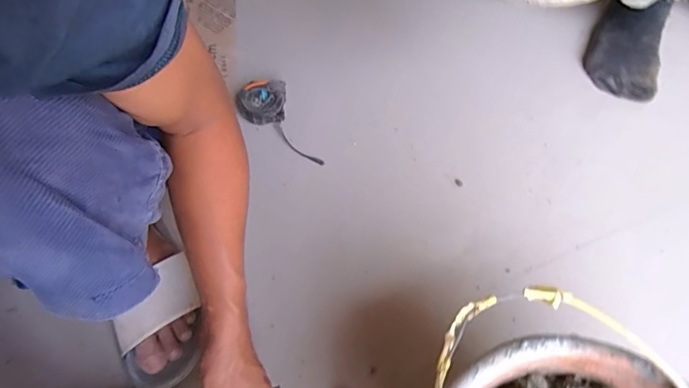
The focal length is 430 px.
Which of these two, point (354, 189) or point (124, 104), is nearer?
point (124, 104)

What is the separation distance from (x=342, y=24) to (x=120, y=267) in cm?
92.0

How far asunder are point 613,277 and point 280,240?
0.441 metres

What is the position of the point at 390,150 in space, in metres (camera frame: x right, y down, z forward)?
(0.071, -0.068, 0.664)

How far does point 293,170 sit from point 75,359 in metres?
0.372

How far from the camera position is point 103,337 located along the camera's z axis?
1.789ft

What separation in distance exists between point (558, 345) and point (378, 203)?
32.9 cm

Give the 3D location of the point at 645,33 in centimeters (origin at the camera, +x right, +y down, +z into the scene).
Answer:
(47.8, -25.5, 67.9)

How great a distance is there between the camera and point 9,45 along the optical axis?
0.600 ft

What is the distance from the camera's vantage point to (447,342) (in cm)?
33.3

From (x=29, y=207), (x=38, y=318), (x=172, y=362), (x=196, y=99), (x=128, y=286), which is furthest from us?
(x=38, y=318)

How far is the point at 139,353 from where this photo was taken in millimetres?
508

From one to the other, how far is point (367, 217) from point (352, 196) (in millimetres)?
39

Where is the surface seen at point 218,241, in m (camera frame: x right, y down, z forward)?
(-0.115, 0.044, 0.393)

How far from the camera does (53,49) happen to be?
19.8 cm

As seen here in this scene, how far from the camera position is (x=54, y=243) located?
21.7cm

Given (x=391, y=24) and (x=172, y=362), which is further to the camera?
(x=391, y=24)

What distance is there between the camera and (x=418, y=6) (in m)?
1.028

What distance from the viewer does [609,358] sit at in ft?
1.132

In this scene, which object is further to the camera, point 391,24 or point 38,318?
point 391,24

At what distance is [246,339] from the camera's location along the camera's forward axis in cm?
41.8

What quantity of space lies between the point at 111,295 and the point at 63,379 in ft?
1.309

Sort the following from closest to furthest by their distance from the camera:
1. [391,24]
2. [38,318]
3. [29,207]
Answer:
[29,207]
[38,318]
[391,24]
